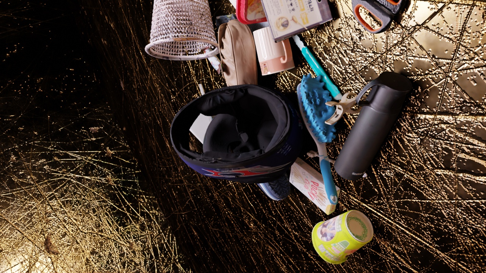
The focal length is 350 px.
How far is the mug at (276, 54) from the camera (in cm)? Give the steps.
Edges: (268, 26), (278, 72)
Physical size parallel to the image plane ≈ 11.2 cm
Size in pixels = √((278 − 268)² + (72 − 26)²) = 47 px
Depth = focal length × physical size ÷ size in pixels = 350 × 11.2 ÷ 47 = 83.4 cm
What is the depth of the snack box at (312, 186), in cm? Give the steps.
Edges: (291, 166), (335, 205)
Physical size parallel to the image plane ≈ 16.1 cm
Size in pixels = √((335 − 291)² + (205 − 166)²) = 59 px
Depth = focal length × physical size ÷ size in pixels = 350 × 16.1 ÷ 59 = 95.5 cm
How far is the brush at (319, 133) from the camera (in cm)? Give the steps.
Edges: (300, 82), (337, 203)
Physical size parallel to the image plane ≈ 29.5 cm
Size in pixels = √((337 − 300)² + (203 − 82)²) = 127 px
Depth = focal length × physical size ÷ size in pixels = 350 × 29.5 ÷ 127 = 81.3 cm
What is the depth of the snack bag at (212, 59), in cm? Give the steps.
Edges: (205, 49), (221, 70)
Physical size parallel to the image plane ≈ 8.7 cm
Size in pixels = √((221 − 205)² + (70 − 49)²) = 26 px
Depth = focal length × physical size ÷ size in pixels = 350 × 8.7 ÷ 26 = 117.1 cm
